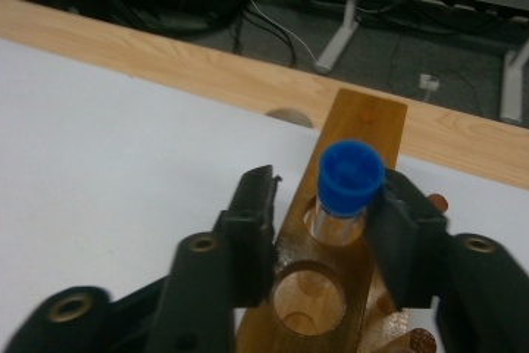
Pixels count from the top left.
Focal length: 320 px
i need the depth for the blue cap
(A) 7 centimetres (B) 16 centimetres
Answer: (A)
